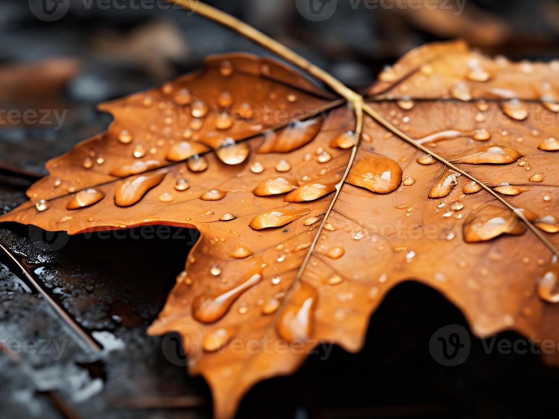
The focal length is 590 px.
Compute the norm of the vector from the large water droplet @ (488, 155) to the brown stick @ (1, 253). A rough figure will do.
8 centimeters
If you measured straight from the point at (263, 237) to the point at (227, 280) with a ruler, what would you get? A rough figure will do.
1 centimeter
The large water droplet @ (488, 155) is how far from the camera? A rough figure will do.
9 centimeters
